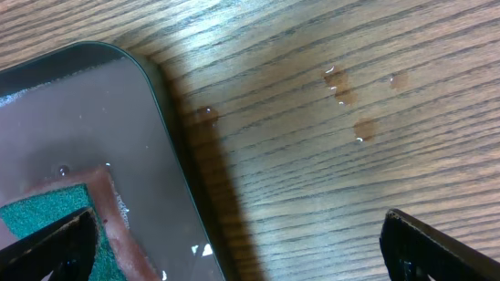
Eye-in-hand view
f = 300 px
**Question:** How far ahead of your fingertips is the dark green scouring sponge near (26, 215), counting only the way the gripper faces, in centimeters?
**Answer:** Approximately 5.8 centimeters.

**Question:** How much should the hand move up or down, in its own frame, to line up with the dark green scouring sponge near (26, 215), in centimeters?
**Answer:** Down by 5.2 centimeters.

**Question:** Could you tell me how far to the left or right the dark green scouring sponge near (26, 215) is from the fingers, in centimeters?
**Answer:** Left by 12.2 centimeters.

